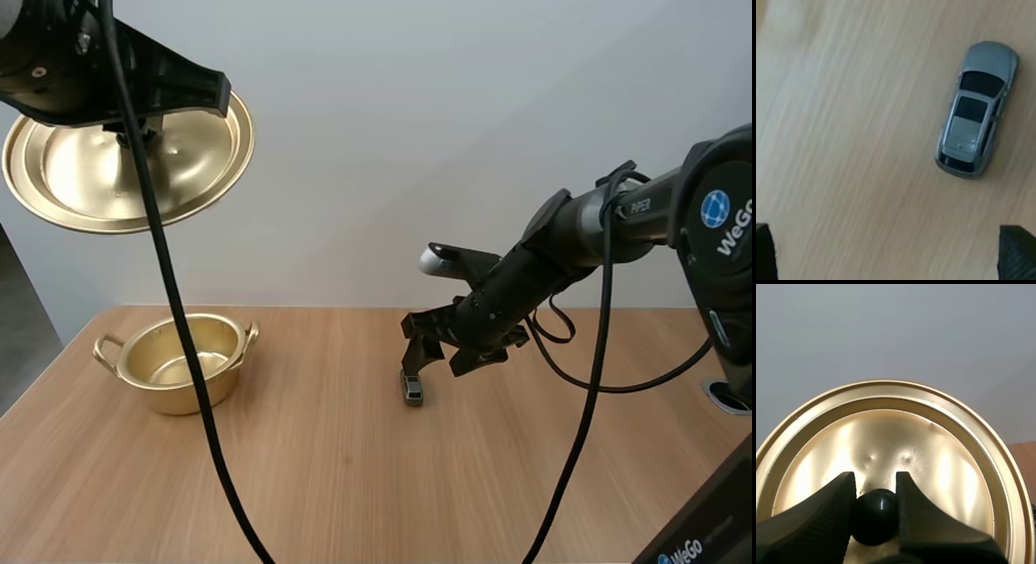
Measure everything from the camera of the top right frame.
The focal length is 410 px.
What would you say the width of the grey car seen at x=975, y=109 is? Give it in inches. 1 in
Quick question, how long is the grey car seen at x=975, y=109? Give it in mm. 66 mm
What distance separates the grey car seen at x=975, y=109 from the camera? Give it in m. 0.19 m
